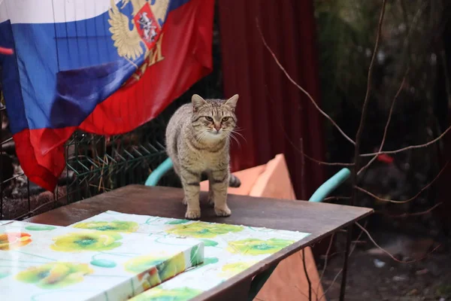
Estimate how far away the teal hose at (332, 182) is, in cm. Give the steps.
Edge pixels: (311, 201), (348, 168)
Actual size ~ 18.4 cm
Apparent size = sqrt((348 - 311)**2 + (201 - 168)**2) = 50 px
Focal length ~ 570 px
Depth = focal length * actual size / apparent size = 570 * 18.4 / 50 = 209.8 cm
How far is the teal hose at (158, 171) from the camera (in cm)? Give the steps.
Edge pixels: (170, 159), (146, 185)
Actual size ~ 15.6 cm
Apparent size = sqrt((170 - 146)**2 + (185 - 159)**2) = 35 px
Depth = focal length * actual size / apparent size = 570 * 15.6 / 35 = 254.1 cm
